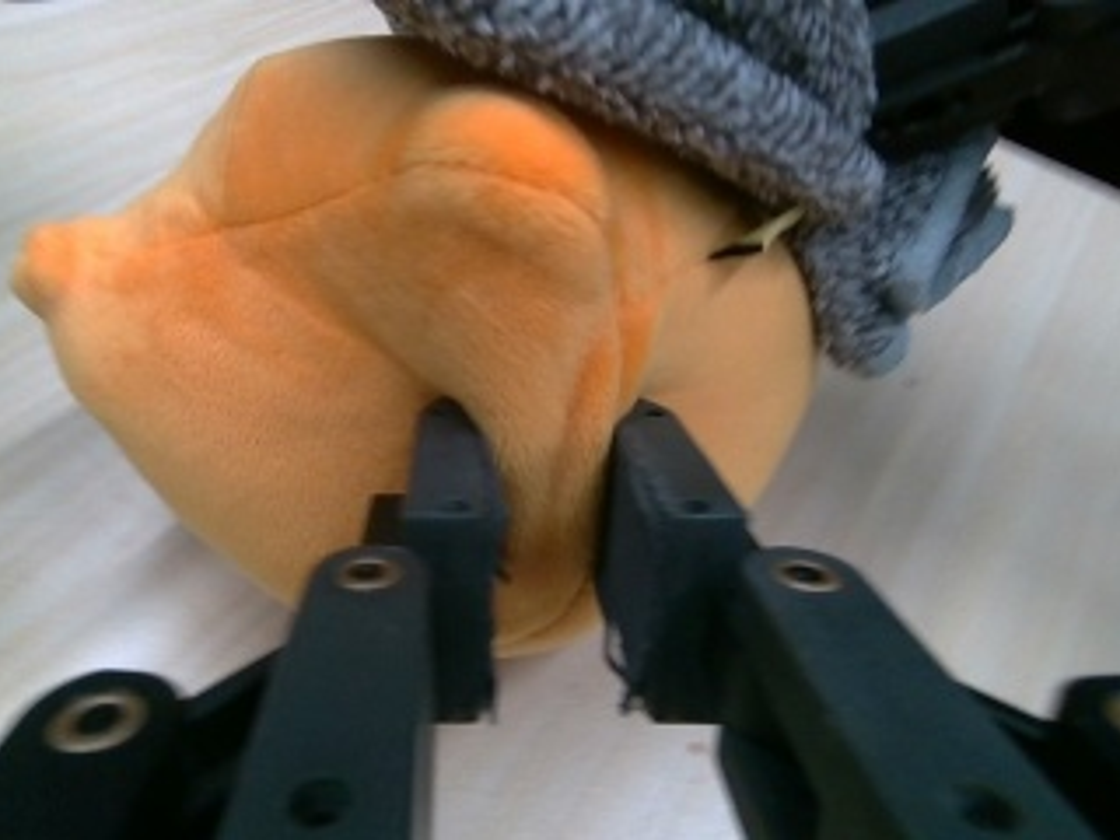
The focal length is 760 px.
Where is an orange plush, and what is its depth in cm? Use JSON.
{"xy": [407, 243], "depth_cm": 8.8}
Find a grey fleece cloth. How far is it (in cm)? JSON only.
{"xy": [736, 78], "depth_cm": 9.8}
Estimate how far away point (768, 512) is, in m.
0.205
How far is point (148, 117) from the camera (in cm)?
27.4
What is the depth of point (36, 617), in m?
0.160
